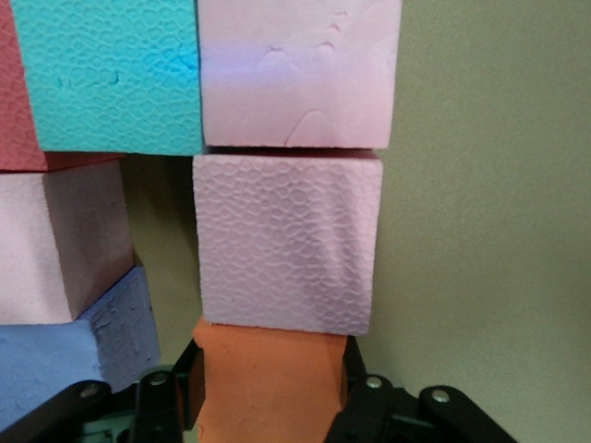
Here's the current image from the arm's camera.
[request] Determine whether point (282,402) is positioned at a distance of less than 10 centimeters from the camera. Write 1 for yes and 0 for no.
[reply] 0
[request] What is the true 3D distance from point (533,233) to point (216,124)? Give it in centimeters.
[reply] Approximately 14.8 centimeters
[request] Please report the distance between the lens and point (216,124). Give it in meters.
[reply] Approximately 0.112 meters
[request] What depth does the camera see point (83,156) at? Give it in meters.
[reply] Approximately 0.146 meters
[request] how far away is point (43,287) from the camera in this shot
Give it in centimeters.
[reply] Approximately 13.4 centimeters
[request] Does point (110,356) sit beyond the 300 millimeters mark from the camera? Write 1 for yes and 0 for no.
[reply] 0
